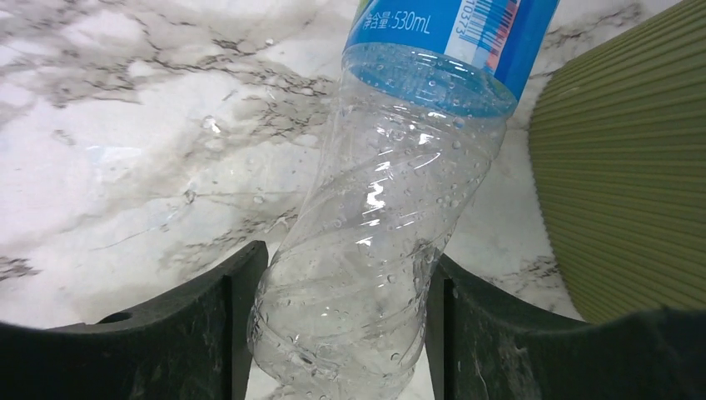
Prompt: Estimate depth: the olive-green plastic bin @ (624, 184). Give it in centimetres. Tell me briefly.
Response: Its depth is about 15.3cm.

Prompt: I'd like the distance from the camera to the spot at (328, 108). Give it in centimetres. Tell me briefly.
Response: 21.8cm.

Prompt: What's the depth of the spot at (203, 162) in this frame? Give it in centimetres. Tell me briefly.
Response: 21.7cm or so.

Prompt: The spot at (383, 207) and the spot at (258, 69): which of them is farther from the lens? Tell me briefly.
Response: The spot at (258, 69).

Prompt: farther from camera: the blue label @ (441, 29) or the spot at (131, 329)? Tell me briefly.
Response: My answer is the blue label @ (441, 29).

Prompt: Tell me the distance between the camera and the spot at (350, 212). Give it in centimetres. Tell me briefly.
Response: Looks like 12.8cm.

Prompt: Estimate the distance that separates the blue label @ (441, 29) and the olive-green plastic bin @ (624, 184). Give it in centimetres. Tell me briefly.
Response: Just about 10.9cm.

